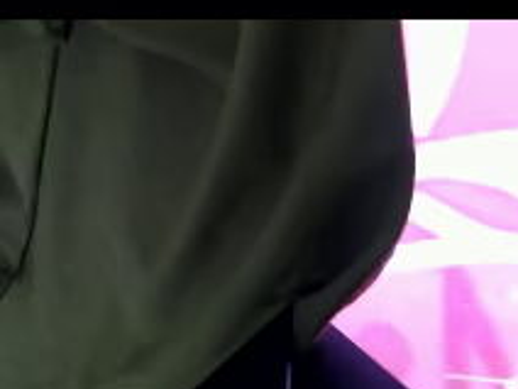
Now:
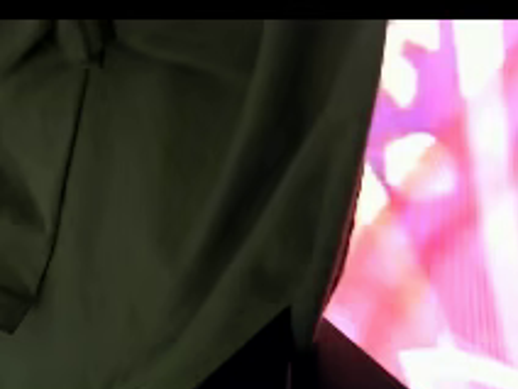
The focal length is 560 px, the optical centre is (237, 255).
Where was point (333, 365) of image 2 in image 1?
on the gripper
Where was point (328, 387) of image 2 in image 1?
on the gripper
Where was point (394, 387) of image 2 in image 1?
on the gripper
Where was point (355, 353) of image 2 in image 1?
on the gripper
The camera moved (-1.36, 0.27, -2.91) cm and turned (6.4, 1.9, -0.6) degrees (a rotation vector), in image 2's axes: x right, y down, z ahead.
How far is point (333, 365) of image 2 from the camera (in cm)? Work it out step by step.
Same point in image 1: it moves with the camera, so can't triangulate
Estimated depth ≈ 12.6 cm
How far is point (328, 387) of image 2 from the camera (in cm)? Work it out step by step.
Same point in image 1: it moves with the camera, so can't triangulate
Estimated depth ≈ 12.2 cm
